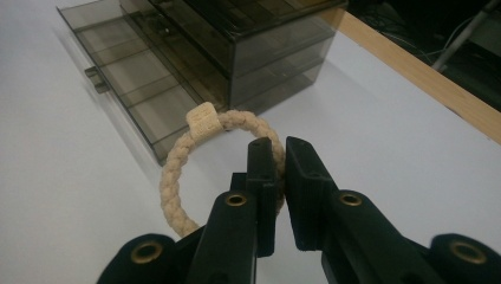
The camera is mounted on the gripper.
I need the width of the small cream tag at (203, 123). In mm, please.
About 10 millimetres.

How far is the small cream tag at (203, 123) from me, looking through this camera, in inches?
3.6 inches, roughly.

